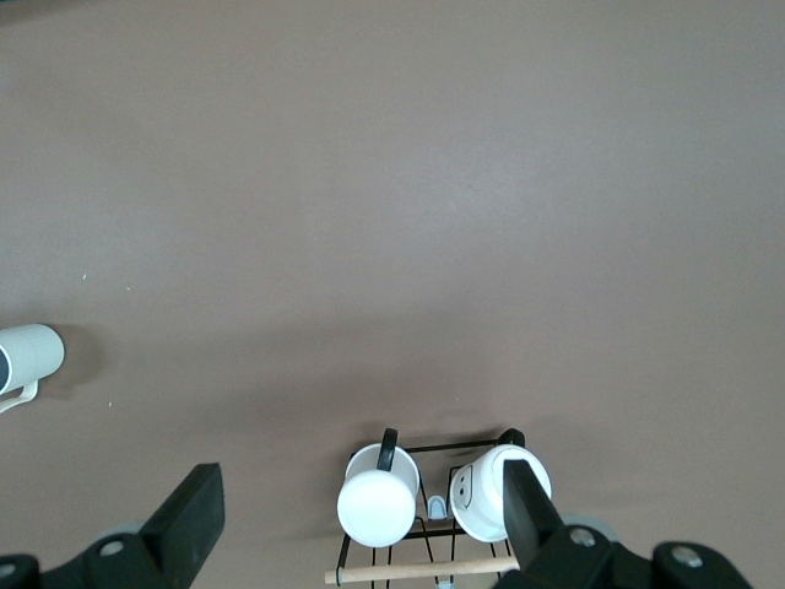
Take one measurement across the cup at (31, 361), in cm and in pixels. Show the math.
Actual size ~ 10.3 cm
Edge pixels: (31, 324), (31, 398)
Size in the image = 398 - 324 = 74 px
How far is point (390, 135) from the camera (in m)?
0.612
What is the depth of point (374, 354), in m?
0.646
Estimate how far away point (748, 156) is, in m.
0.598
